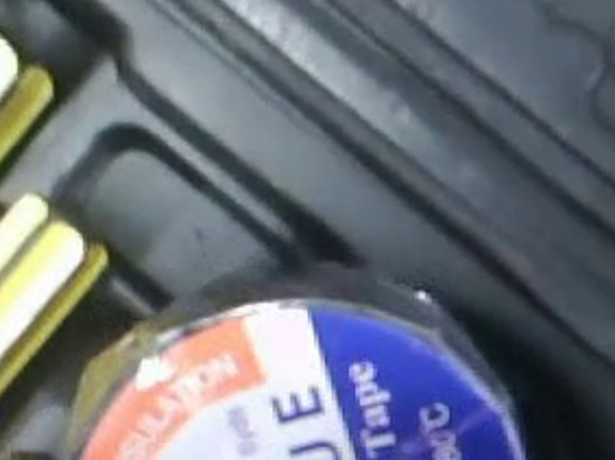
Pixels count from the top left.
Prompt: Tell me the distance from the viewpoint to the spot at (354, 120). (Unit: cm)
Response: 13.3 cm

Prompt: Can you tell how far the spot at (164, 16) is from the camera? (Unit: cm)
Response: 13.4 cm

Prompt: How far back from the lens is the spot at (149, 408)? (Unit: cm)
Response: 11.0 cm

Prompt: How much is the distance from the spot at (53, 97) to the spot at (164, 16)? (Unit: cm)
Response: 2.6 cm

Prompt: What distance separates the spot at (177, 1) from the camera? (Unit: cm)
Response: 13.4 cm

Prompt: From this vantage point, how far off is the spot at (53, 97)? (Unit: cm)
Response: 15.1 cm

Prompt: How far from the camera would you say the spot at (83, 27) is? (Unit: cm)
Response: 14.7 cm

